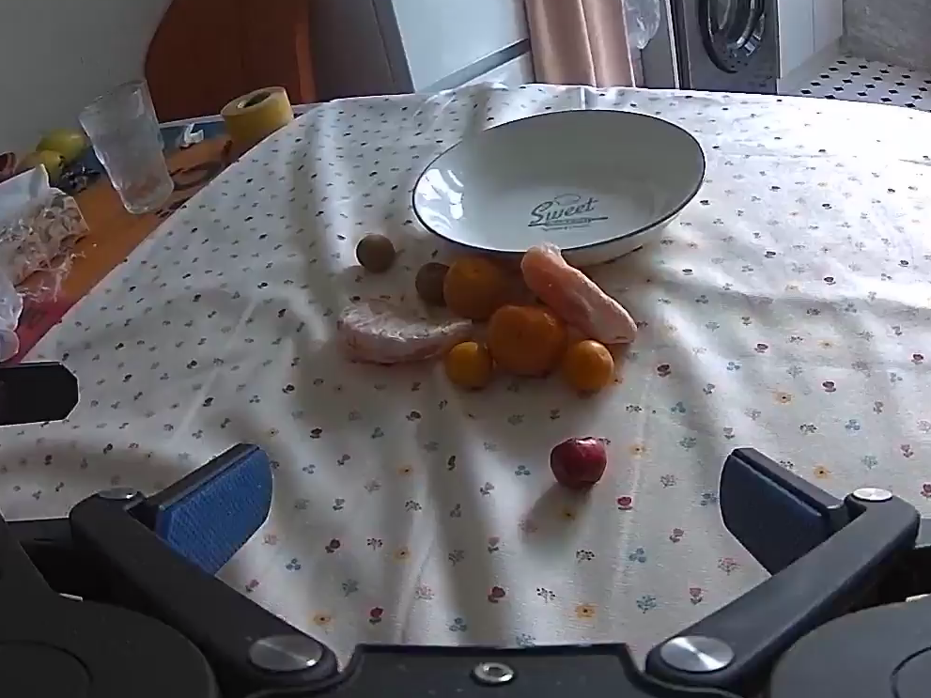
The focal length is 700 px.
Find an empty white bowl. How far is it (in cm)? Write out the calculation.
Position in the image: (560, 185)
Edges: (411, 188), (701, 188)
Apparent size = 701 - 411 = 290 px
Physical size ~ 20.3 cm
Distance = focal length * physical size / apparent size = 700 * 20.3 / 290 = 49.0 cm
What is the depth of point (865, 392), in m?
0.316
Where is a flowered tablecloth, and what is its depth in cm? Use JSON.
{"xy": [799, 320], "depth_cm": 36.7}
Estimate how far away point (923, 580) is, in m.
0.074
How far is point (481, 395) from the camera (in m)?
0.372
